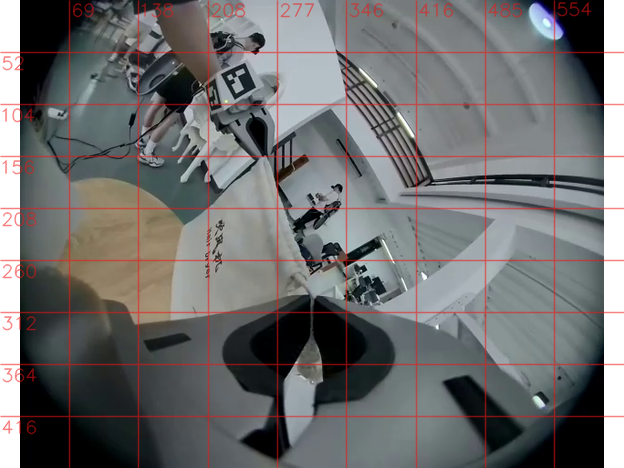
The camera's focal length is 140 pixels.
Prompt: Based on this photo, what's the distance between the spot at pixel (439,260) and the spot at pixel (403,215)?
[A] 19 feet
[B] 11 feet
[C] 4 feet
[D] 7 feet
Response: C

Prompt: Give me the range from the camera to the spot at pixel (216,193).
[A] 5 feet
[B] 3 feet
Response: A

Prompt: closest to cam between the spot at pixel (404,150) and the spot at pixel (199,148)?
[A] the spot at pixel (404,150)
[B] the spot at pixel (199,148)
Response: B

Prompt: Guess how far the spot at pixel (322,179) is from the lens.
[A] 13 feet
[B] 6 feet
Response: A

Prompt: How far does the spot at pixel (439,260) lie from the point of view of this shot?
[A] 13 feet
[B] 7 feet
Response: B

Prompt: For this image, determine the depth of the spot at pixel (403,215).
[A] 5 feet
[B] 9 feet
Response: B

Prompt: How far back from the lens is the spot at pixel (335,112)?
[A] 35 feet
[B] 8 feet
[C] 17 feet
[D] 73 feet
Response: B

